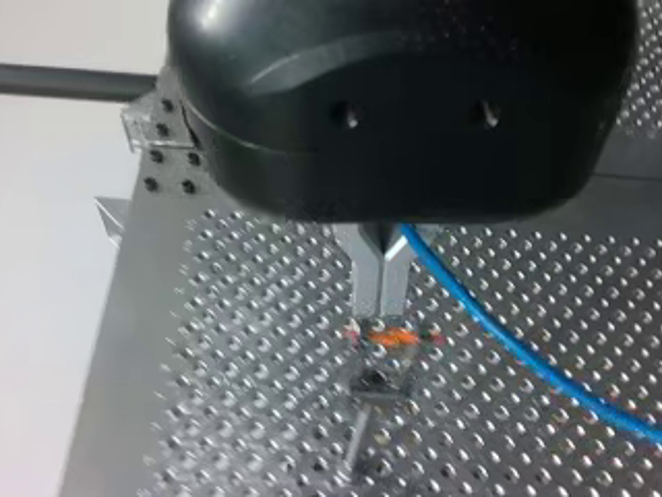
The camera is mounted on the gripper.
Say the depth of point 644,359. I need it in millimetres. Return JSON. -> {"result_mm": 444}
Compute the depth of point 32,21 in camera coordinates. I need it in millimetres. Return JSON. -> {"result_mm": 649}
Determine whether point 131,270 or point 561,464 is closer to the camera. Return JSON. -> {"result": "point 561,464"}
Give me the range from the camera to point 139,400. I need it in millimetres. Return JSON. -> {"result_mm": 401}
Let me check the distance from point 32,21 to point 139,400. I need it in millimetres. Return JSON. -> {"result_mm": 449}
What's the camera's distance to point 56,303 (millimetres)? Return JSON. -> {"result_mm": 453}
